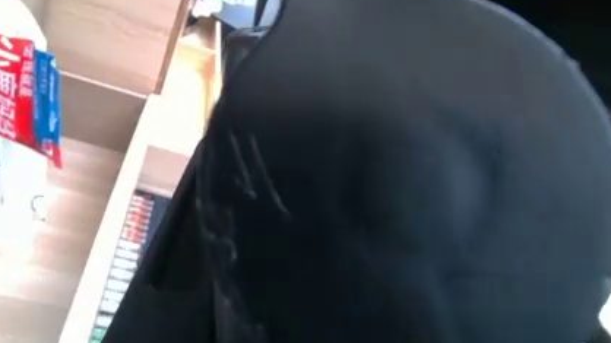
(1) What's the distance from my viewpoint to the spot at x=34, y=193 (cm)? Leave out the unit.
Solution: 60.4
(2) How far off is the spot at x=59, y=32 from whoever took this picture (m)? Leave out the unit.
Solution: 0.899
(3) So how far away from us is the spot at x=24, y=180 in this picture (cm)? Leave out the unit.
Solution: 59.0
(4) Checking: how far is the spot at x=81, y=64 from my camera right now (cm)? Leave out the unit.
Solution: 93.3
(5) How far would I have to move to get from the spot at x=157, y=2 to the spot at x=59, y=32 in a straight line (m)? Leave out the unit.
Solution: 0.202
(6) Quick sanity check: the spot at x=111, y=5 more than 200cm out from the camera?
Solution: No.
